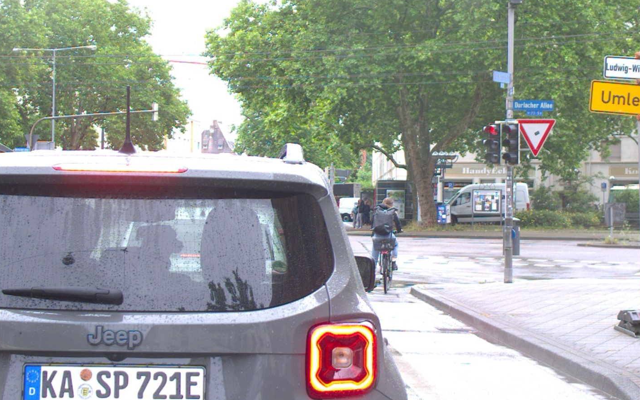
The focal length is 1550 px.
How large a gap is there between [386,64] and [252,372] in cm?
6727

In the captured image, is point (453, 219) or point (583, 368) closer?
point (583, 368)

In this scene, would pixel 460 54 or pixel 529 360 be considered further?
pixel 460 54

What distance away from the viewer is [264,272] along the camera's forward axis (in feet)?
14.4

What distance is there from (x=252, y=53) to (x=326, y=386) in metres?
69.9

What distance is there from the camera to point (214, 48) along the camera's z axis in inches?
3023

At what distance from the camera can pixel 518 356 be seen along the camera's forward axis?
16141mm

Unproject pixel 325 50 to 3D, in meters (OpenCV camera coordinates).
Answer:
(0.26, -6.91, 72.25)

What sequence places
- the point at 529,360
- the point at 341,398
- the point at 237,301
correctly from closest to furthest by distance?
the point at 237,301
the point at 341,398
the point at 529,360

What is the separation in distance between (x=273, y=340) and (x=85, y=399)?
564mm

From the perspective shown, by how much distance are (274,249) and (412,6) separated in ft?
234

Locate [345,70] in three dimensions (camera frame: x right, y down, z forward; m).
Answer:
(1.15, -5.88, 70.73)

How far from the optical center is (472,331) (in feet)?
62.7

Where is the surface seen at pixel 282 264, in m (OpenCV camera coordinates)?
(-0.11, 0.19, 4.49)

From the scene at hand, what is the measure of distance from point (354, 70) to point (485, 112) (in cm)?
997

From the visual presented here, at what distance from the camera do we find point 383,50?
7226cm

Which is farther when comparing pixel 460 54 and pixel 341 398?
pixel 460 54

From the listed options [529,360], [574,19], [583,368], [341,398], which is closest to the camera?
[341,398]

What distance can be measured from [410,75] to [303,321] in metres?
74.6

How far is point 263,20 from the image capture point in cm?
7754

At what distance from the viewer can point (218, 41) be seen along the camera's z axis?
76250mm

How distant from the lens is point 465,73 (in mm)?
72005

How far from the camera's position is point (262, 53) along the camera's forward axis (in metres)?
74.0
